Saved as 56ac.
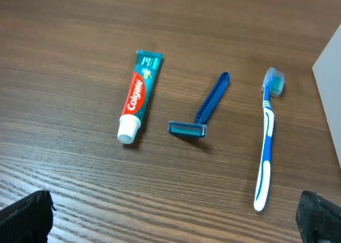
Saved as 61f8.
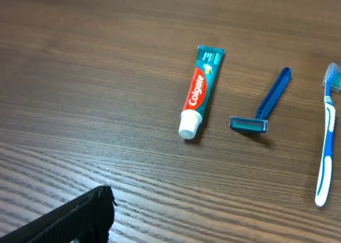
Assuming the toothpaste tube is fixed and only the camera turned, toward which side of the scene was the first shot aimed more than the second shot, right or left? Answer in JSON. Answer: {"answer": "right"}
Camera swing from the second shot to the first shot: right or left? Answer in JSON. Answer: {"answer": "right"}
